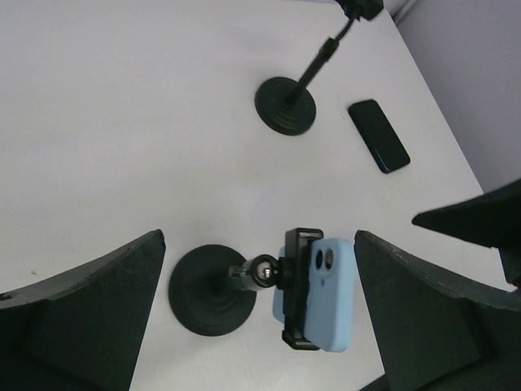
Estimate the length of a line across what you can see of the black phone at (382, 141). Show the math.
True size ≈ 15.1 cm
Edge pixels: (360, 101), (398, 169)
Apparent size = √((398 - 360)² + (169 - 101)²) = 78 px
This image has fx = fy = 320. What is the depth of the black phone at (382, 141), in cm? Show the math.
Distance = focal length · true size / apparent size = 320 · 15.1 / 78 = 61.9 cm
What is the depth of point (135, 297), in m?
0.116
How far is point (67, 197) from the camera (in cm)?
38.2
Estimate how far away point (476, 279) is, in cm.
58.6
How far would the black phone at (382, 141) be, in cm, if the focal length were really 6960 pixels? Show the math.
Distance = focal length · true size / apparent size = 6960 · 15.1 / 78 = 1347.4 cm
